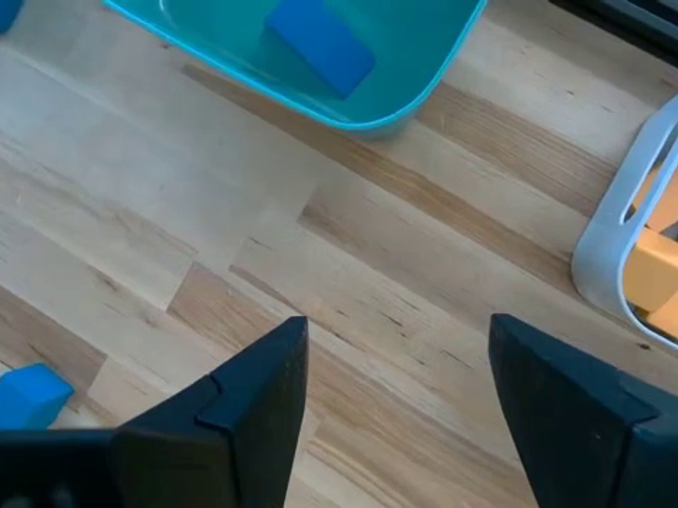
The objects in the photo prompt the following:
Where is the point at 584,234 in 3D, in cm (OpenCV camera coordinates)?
(14.3, -1.1, 26.0)

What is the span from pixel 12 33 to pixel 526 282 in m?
0.368

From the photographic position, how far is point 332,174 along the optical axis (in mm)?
282

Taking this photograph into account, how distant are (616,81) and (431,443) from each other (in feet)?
0.788

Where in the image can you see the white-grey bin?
(670, 155)

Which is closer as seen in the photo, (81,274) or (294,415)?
(294,415)

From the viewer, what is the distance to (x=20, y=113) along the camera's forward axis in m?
0.309

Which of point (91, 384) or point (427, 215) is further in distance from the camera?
point (91, 384)

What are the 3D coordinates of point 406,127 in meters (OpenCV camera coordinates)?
(0.041, -0.076, 0.276)

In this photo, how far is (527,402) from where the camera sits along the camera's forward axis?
8.4 cm

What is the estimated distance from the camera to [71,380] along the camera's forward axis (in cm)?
30.3

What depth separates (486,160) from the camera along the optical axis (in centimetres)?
27.0

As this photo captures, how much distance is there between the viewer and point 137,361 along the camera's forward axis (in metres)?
0.297

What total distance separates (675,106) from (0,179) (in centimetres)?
40.1

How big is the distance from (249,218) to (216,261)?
0.034 m

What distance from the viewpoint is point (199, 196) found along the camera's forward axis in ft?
0.961

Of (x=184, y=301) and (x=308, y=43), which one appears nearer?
(x=308, y=43)

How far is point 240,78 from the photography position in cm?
20.7
